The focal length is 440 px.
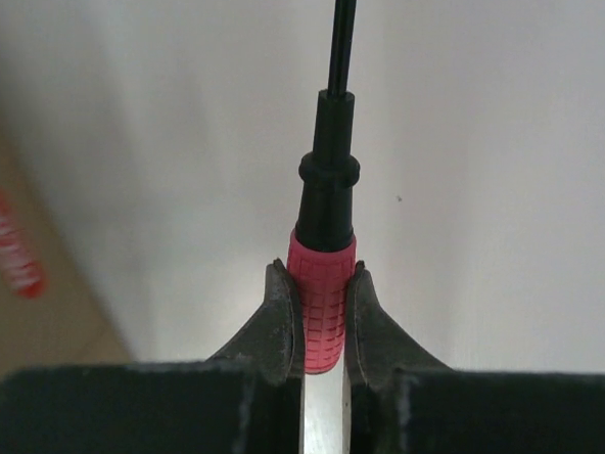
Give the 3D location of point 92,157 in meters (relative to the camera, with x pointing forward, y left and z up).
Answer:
(0.321, 0.148, 0.049)

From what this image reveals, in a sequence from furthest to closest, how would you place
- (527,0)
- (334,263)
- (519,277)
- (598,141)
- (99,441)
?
(519,277), (598,141), (527,0), (334,263), (99,441)

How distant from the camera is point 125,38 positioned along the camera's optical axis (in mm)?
291

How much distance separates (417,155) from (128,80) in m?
0.207

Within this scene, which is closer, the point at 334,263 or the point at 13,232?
the point at 334,263

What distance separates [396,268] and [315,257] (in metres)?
0.246

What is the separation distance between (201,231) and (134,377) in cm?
31.3

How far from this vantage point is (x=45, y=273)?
0.305 meters

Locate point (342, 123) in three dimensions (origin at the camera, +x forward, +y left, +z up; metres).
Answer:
(0.111, -0.010, 0.026)

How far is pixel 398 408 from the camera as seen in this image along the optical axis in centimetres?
3.3

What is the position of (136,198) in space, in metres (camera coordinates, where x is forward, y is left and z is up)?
(0.332, 0.121, 0.021)

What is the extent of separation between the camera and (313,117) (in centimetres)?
30.9

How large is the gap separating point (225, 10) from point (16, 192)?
0.596 ft

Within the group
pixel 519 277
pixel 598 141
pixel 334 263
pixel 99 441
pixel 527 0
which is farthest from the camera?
pixel 519 277

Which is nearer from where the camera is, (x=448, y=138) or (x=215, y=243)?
(x=448, y=138)

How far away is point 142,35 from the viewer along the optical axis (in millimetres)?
290

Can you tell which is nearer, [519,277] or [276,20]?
[276,20]

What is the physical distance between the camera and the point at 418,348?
0.261 feet

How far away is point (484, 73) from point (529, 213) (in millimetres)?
117

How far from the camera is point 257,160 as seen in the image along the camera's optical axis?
32.1 centimetres

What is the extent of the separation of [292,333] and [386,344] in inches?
0.78

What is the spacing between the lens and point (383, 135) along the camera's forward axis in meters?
0.314

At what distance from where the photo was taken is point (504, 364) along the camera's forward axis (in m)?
0.392
